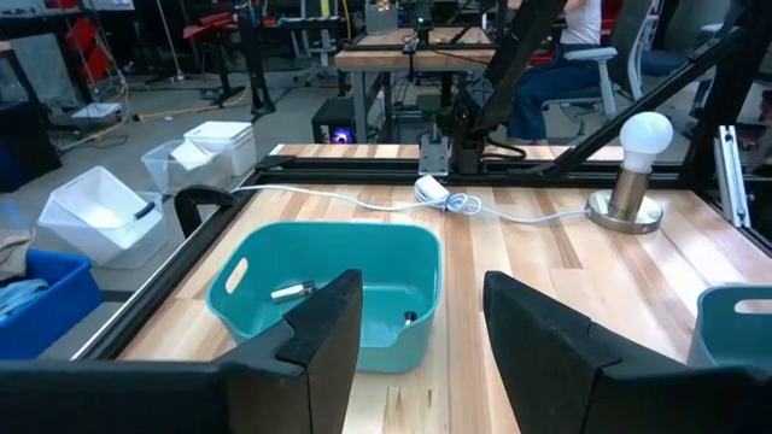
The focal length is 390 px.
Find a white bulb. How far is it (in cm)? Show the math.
Pixel: (647, 128)
Edges: (646, 112), (646, 171)
Size in the image = 171 - 112 = 59 px
Real size: about 7.6 cm
Distance = focal length * real size / size in the image = 390 * 7.6 / 59 = 50.2 cm
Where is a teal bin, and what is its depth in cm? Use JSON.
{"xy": [296, 252], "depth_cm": 44.4}
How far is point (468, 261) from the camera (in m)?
0.49
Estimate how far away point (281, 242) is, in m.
0.44
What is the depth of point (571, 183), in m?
0.63
